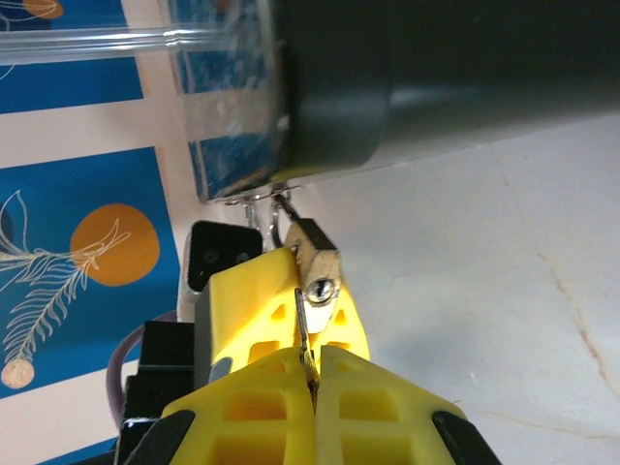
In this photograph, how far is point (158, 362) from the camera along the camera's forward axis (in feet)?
0.528

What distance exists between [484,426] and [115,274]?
28.82 inches

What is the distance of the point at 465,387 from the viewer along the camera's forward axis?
0.164 m

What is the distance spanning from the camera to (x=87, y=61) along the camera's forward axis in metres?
0.783

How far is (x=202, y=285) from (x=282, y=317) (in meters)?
0.092

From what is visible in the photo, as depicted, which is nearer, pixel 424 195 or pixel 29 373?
pixel 424 195

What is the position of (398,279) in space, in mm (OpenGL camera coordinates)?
(48, -25, -200)

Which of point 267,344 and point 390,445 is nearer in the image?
point 390,445

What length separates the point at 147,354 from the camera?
0.162 metres

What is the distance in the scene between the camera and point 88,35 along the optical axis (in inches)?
29.85

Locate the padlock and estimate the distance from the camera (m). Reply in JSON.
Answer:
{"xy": [315, 257], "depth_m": 0.110}

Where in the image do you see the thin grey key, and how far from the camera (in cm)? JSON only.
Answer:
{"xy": [303, 329], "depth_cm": 11.6}

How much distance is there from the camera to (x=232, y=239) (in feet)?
0.699

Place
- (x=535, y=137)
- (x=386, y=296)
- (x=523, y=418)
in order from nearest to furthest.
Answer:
(x=535, y=137), (x=523, y=418), (x=386, y=296)

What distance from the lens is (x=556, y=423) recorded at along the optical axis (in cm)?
12.2

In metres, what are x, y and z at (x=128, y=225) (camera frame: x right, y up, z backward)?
(-0.359, 0.014, -0.756)

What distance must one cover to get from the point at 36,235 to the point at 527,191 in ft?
2.731

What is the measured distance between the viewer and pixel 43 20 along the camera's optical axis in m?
0.703

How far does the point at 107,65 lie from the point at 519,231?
90.2 centimetres
